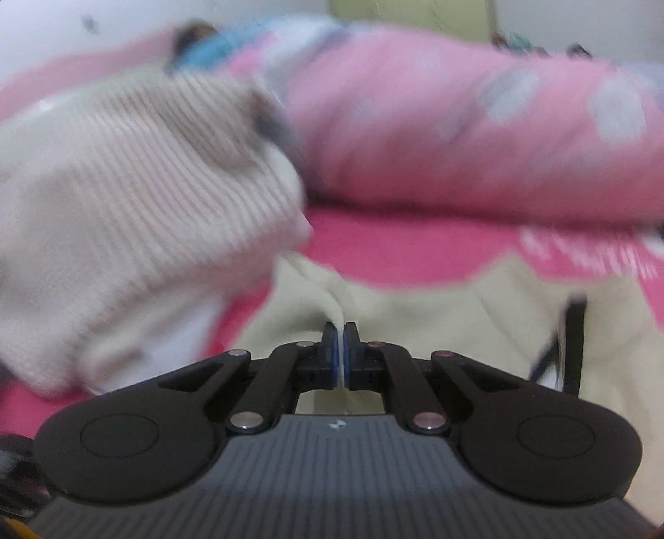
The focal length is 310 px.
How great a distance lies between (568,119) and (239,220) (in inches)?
14.27

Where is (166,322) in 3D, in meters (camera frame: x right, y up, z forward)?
(-0.156, -0.056, 0.246)

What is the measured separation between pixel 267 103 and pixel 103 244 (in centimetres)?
24.3

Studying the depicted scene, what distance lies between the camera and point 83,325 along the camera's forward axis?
18.6 cm

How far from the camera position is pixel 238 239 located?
28.7cm

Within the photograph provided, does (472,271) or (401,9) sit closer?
(472,271)

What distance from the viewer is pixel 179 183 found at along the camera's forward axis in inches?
11.56

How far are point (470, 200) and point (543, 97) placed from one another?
0.484 feet

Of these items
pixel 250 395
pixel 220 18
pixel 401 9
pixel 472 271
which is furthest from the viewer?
pixel 401 9

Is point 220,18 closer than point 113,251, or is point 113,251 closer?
point 113,251

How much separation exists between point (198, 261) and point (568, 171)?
0.375m

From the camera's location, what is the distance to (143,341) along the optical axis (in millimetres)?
228

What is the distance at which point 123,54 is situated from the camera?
873 millimetres

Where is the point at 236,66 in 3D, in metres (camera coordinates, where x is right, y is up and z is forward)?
(-0.150, 0.288, 0.374)

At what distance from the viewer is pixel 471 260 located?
315 mm

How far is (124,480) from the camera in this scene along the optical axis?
0.034 metres

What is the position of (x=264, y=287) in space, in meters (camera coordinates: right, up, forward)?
(-0.080, -0.029, 0.331)

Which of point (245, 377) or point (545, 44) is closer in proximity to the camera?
point (245, 377)

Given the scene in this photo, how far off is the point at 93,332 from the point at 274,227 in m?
0.204

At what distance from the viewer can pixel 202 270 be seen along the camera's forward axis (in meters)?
0.261

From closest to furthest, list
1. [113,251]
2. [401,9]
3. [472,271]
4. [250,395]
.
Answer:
[250,395], [113,251], [472,271], [401,9]

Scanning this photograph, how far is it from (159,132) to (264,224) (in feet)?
0.575

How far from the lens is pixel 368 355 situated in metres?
0.098
